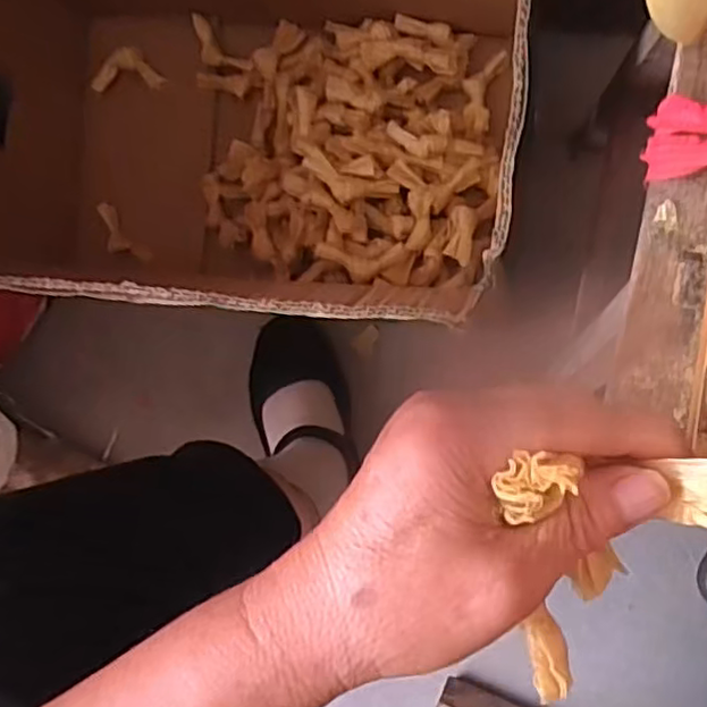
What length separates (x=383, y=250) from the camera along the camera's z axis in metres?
0.611

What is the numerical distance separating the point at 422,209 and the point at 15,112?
1.153 ft

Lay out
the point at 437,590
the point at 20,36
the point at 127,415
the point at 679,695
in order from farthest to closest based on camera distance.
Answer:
the point at 127,415, the point at 20,36, the point at 679,695, the point at 437,590

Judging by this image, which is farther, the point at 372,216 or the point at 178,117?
the point at 178,117

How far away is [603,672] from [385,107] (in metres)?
0.544

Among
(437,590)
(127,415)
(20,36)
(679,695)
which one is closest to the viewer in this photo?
(437,590)

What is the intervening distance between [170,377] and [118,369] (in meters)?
0.052

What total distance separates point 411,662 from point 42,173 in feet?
2.105

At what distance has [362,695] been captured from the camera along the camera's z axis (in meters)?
0.674

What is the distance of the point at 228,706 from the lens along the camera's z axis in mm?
202

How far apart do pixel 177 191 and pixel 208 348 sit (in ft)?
0.494

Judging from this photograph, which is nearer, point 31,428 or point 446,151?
point 446,151

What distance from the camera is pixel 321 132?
26.51 inches

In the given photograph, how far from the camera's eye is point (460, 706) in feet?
2.065

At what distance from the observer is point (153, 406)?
0.764m

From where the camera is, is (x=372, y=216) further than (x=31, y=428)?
No

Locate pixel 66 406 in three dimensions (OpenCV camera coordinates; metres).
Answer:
(-0.275, 0.058, 0.789)

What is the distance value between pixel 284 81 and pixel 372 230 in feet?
0.596

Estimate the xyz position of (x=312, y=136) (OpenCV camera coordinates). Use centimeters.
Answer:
(-2.8, -18.4, 66.6)

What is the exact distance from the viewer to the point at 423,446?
19.5cm

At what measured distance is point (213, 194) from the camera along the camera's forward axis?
0.745 meters

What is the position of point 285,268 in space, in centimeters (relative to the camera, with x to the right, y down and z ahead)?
(-5.2, -7.1, 66.1)

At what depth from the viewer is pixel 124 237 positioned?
2.452 feet
